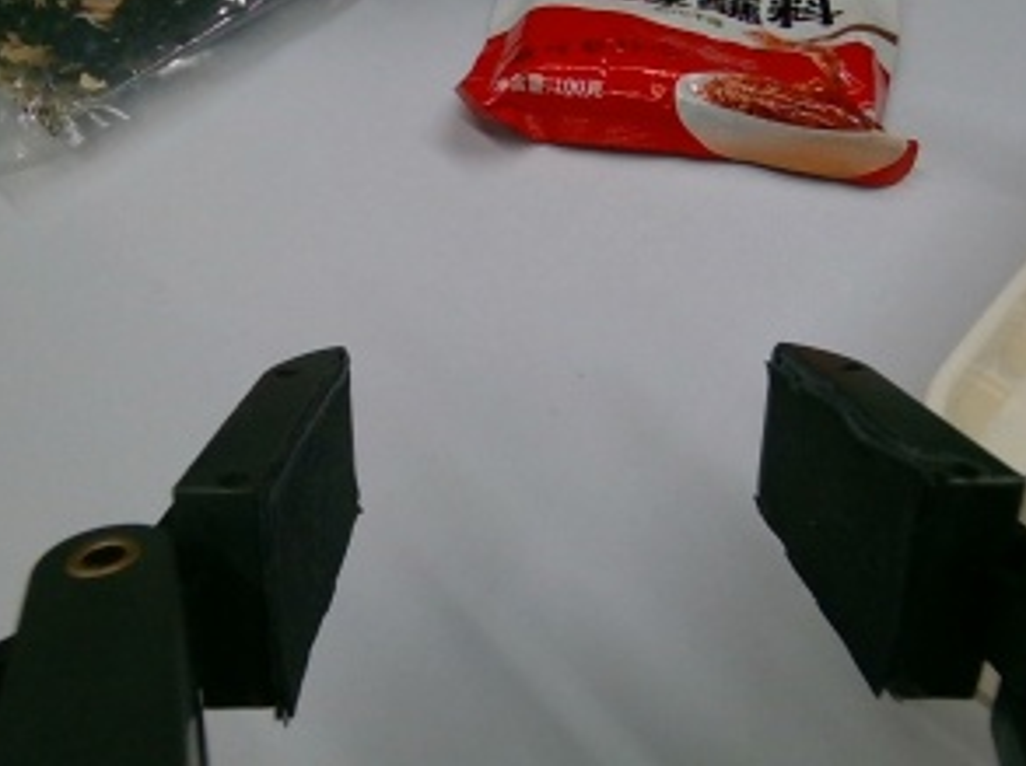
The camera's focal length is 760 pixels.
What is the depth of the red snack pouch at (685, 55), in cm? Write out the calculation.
Actual size ≈ 14.8 cm
Endpoints: (481, 55), (894, 55)
Apparent size = 894 − 481 = 413 px
Distance from the camera = focal length × actual size ÷ apparent size = 760 × 14.8 ÷ 413 = 27.2 cm
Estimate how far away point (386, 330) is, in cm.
20.8
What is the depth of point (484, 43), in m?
0.293
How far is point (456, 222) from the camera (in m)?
0.234
